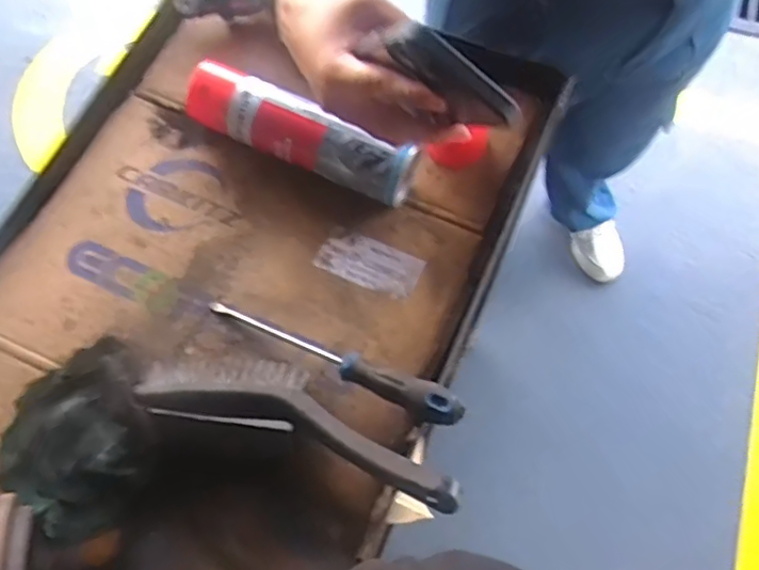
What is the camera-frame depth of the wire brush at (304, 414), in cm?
55.8
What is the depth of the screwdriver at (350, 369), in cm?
59.1
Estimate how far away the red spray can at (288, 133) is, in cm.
66.3
